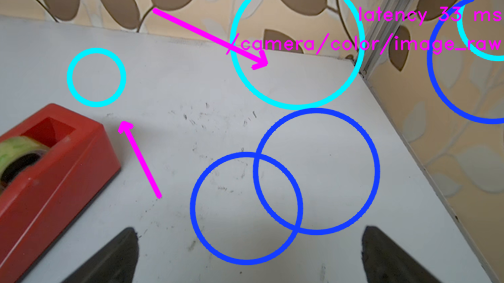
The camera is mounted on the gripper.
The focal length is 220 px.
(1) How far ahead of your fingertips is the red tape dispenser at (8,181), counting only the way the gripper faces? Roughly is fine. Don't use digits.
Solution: six centimetres
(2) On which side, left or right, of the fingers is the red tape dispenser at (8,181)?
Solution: left
